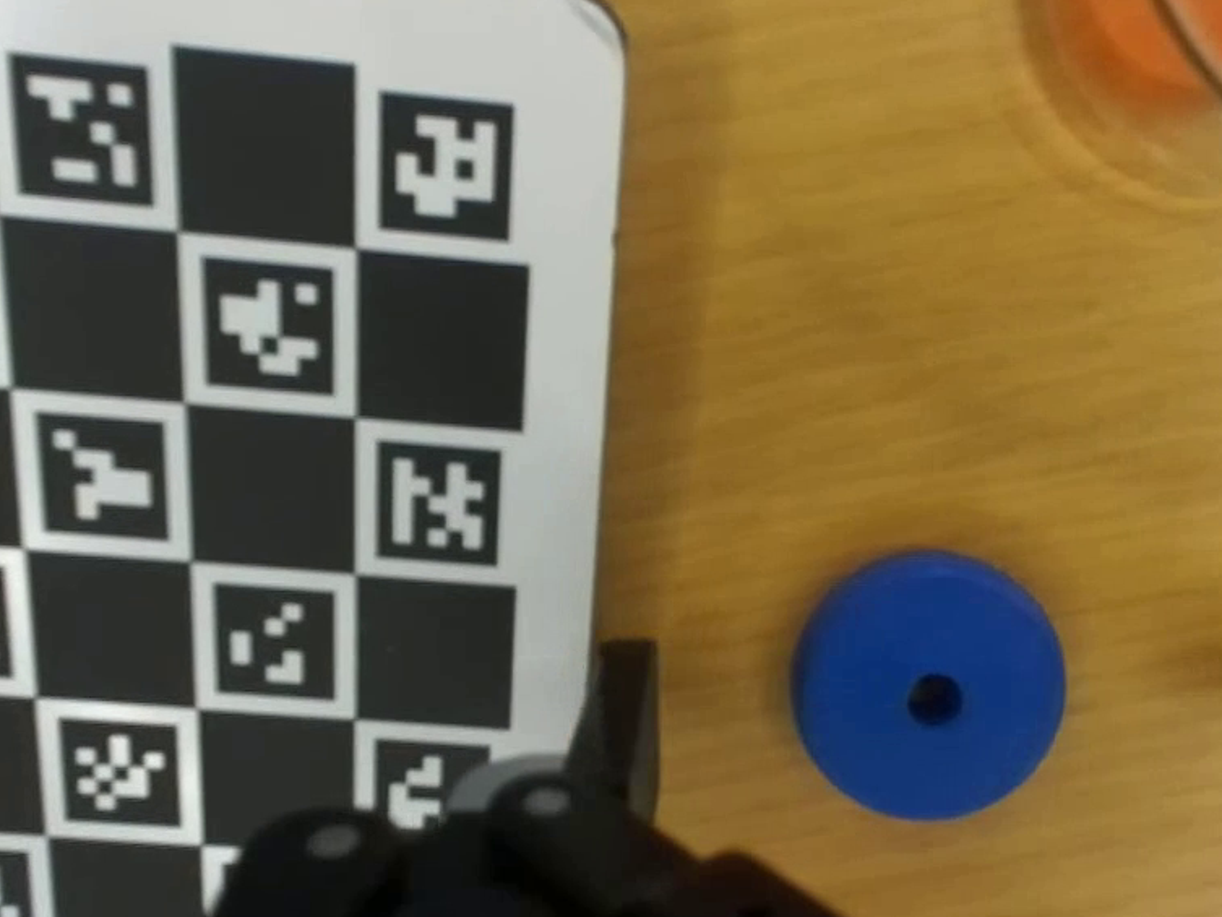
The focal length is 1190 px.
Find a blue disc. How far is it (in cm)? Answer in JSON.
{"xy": [932, 604], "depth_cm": 16.0}
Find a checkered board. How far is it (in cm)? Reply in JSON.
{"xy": [275, 641], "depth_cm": 15.1}
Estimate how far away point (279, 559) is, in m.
0.148
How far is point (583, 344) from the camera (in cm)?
14.2
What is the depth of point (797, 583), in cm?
16.8
